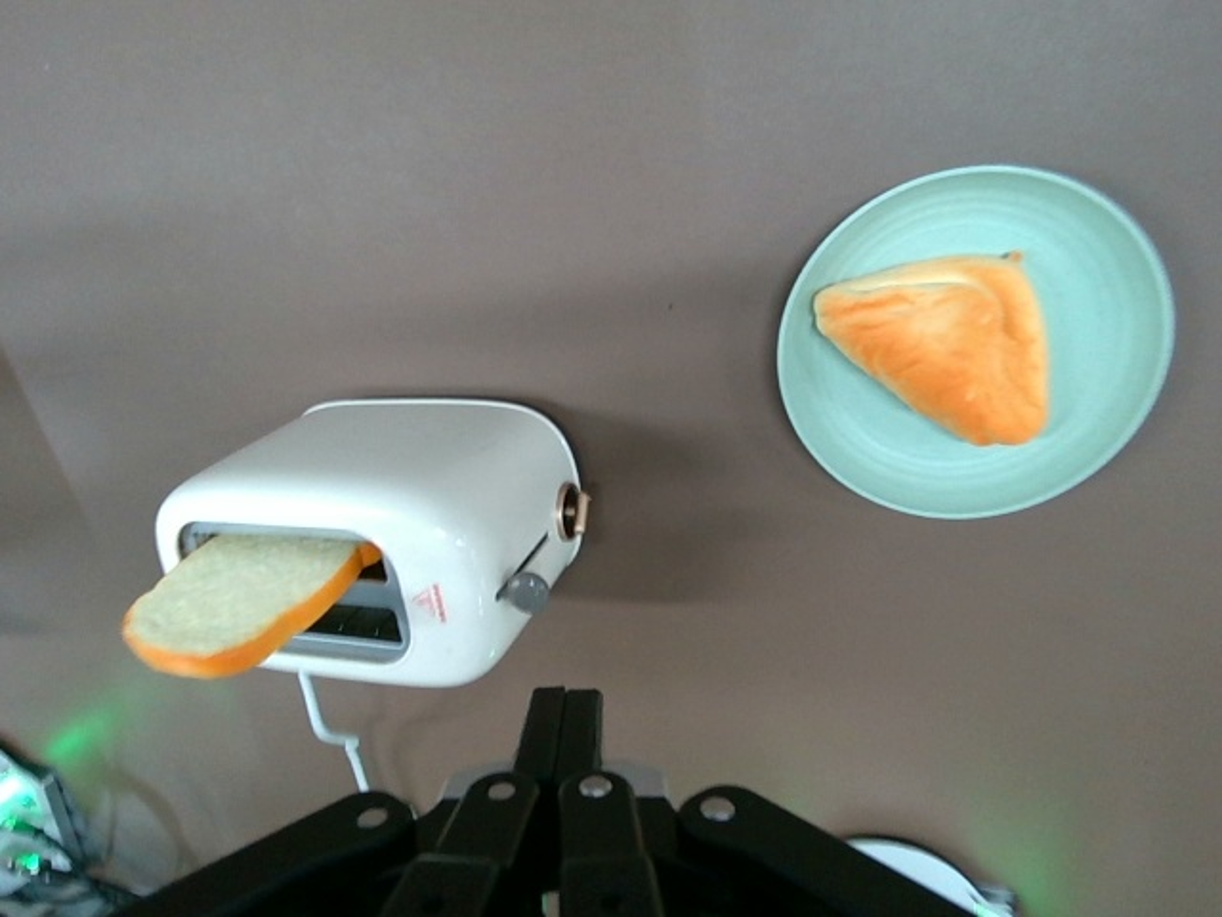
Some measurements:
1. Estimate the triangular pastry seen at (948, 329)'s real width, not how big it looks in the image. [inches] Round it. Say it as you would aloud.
Four inches.
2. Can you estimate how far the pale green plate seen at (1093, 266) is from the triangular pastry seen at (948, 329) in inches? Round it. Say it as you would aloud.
Three inches.
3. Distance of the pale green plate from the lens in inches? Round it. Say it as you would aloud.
Fifteen inches.
